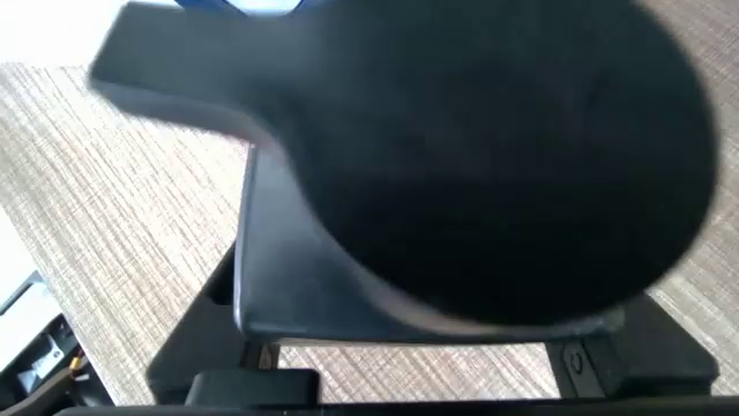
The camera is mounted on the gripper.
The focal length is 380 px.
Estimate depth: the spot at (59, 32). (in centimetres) Roughly 19.4 cm from the viewpoint.
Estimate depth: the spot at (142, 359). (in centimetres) Roughly 16.0 cm from the viewpoint.
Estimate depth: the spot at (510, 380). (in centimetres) Roughly 14.2 cm from the viewpoint.
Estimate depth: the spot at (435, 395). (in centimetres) Roughly 14.6 cm from the viewpoint.
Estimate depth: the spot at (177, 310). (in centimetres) Roughly 16.2 cm from the viewpoint.
